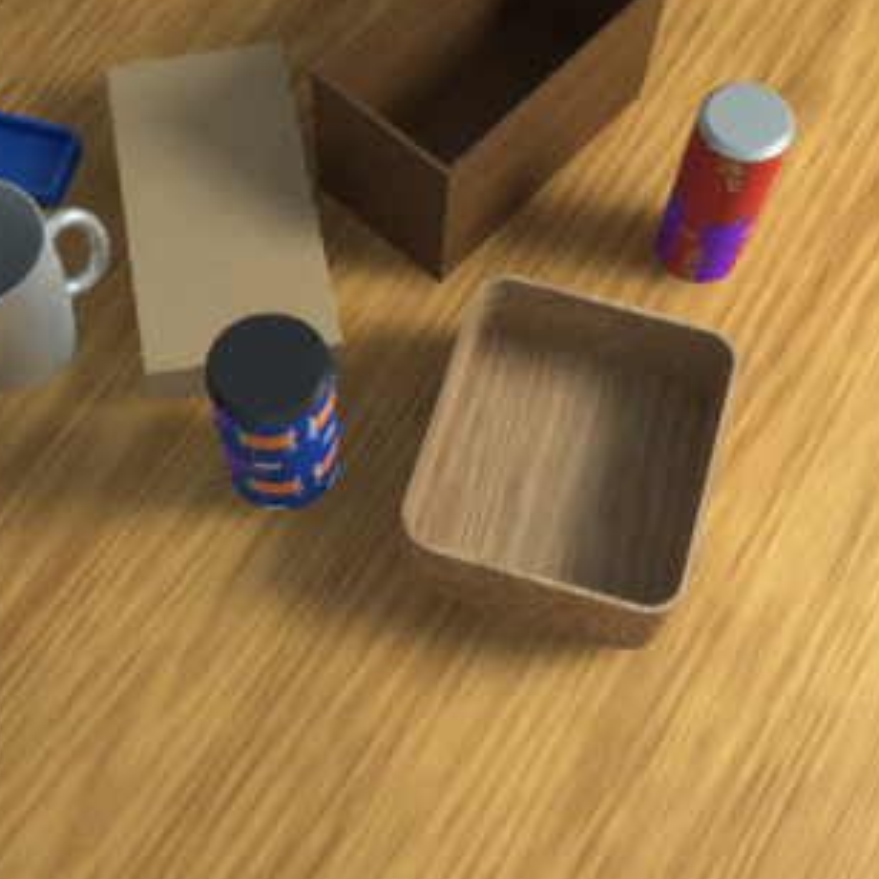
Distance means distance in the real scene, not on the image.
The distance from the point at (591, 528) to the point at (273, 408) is 21.3 centimeters.
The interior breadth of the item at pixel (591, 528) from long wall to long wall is 14.8 centimeters.
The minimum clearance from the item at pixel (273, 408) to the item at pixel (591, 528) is 5.0 centimeters.
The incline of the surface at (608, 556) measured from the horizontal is 0°.
